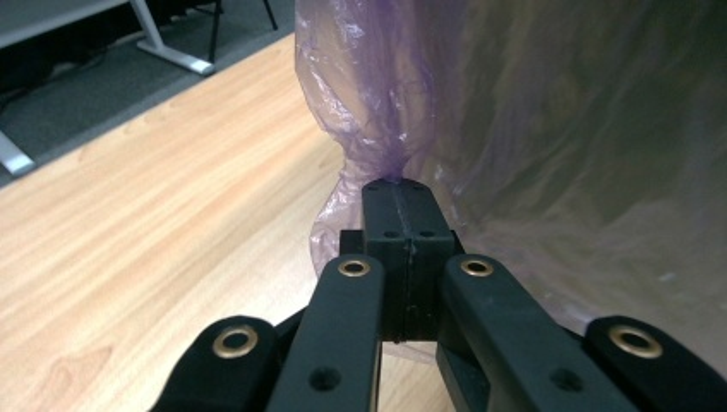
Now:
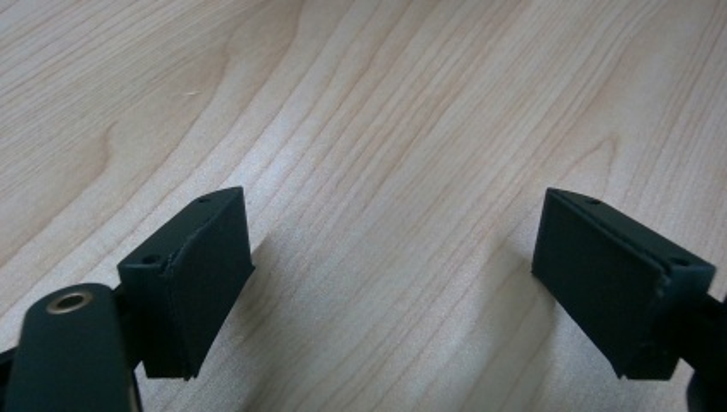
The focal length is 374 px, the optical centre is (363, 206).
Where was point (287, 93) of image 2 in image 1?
out of view
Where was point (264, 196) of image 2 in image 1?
out of view
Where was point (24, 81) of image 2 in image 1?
out of view
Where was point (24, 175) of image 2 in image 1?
out of view
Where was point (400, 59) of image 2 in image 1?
out of view
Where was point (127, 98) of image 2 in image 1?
out of view
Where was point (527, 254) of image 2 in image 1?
out of view
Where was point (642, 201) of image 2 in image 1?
out of view
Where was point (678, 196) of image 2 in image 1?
out of view
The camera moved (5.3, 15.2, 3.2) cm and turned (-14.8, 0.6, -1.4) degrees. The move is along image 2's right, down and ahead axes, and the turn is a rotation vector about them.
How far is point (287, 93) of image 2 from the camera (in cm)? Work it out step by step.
Same point in image 1: out of view, so can't triangulate
Depth by eye ~ 12.9 cm
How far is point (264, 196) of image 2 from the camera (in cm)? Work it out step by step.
Same point in image 1: out of view, so can't triangulate
Depth by eye ~ 11.2 cm
